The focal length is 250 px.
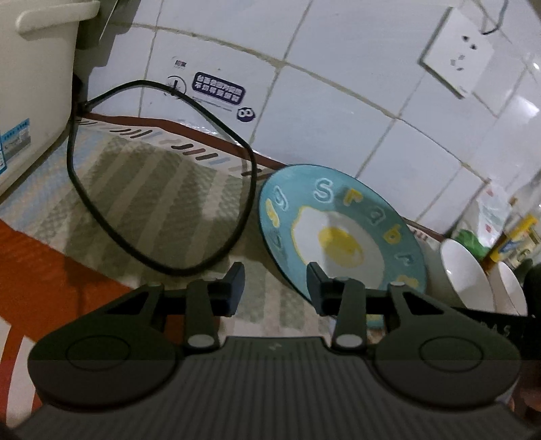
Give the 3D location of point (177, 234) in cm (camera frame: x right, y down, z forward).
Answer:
(-7.8, 2.0, 19.6)

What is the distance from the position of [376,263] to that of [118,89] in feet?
1.235

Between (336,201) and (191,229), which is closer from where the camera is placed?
(191,229)

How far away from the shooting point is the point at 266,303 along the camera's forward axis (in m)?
0.187

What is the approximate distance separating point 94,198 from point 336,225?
0.246 meters

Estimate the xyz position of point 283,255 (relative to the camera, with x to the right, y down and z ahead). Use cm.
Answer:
(0.9, 3.7, 20.5)

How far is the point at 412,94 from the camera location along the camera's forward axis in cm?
24.8

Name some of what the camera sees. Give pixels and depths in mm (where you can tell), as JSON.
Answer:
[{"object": "looped black power cord", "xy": [106, 227]}, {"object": "cream rice cooker", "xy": [30, 85]}, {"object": "striped woven cloth", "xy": [142, 190], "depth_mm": 209}]

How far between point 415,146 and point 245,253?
262mm

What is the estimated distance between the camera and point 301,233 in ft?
0.804

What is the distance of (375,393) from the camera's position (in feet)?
0.131

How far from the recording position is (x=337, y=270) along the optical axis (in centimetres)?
23.0

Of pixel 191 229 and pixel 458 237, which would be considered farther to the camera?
pixel 458 237

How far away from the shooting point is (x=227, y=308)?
98 mm

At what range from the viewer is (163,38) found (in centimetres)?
21.7

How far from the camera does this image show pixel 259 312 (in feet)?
0.588

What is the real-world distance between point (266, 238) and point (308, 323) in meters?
0.077

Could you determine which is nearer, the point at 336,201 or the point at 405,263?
the point at 405,263
